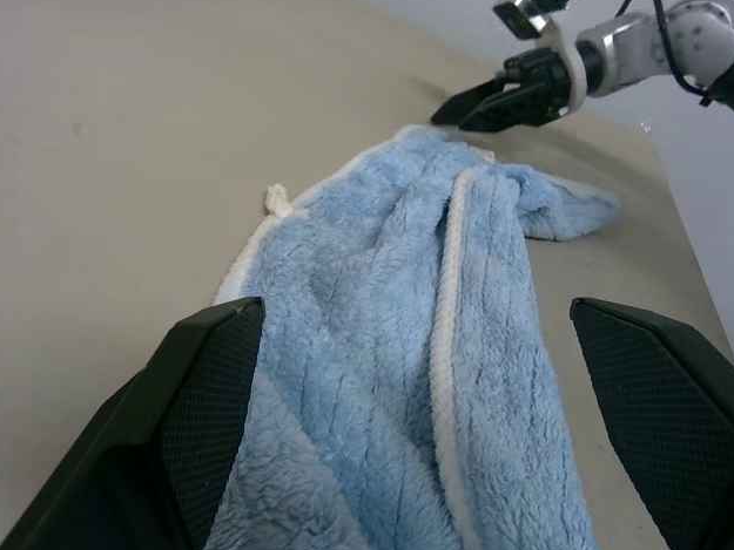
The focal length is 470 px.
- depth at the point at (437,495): 5.0 inches.
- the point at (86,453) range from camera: 2.2 inches.
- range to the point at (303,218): 8.1 inches.
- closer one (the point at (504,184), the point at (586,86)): The point at (504,184).
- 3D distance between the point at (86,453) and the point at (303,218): 6.1 inches.
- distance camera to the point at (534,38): 13.9 inches.
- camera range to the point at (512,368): 6.6 inches.
